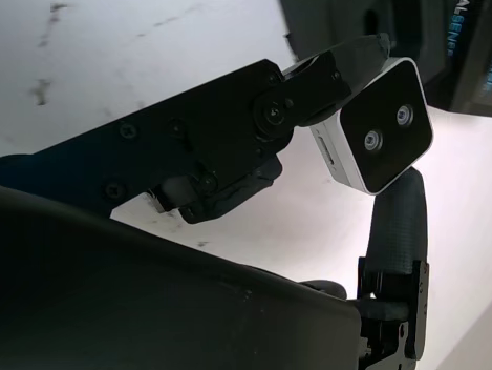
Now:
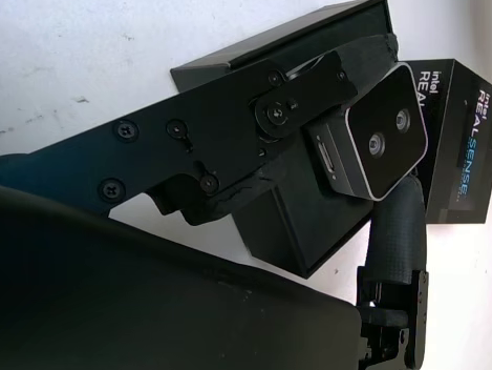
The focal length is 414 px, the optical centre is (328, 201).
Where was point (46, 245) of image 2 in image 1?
on the gripper
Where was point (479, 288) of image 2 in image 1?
out of view
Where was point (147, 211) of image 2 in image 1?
hidden
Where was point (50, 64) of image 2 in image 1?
out of view
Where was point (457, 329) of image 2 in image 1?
[467, 208]
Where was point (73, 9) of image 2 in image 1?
out of view
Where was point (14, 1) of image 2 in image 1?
out of view
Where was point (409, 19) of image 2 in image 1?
out of view
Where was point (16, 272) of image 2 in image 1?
on the gripper
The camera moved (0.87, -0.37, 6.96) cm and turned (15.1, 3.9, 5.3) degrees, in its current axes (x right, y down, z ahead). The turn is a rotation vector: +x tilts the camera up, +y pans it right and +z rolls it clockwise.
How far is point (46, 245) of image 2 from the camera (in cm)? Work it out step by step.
Match in image 1: it moves with the camera, so can't triangulate
Estimated depth ≈ 4.9 cm
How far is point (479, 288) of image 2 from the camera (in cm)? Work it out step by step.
Match in image 1: out of view, so can't triangulate
Estimated depth ≈ 39.7 cm
